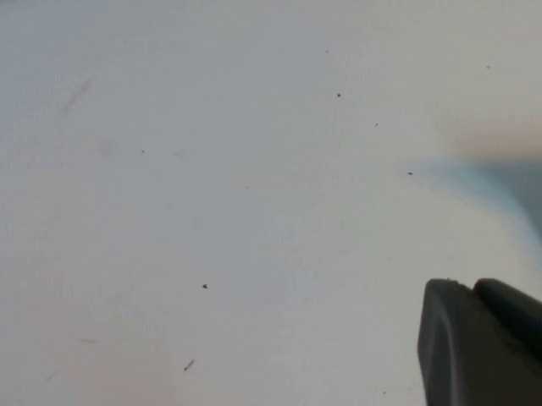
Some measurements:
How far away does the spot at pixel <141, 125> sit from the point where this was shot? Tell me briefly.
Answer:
Somewhere near 38.1 cm.
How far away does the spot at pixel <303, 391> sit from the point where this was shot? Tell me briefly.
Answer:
Somewhere near 23.7 cm.
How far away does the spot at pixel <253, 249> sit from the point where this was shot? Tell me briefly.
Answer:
Somewhere near 29.9 cm.
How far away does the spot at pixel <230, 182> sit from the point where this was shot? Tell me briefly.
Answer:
Somewhere near 33.6 cm.
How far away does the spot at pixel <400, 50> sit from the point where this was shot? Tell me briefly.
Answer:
Somewhere near 41.8 cm.
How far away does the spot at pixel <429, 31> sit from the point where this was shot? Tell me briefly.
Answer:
Somewhere near 43.3 cm.
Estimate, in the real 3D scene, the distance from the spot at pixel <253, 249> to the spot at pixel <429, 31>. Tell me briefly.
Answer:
26.3 cm
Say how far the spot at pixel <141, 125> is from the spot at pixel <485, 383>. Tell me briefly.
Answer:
approx 34.4 cm
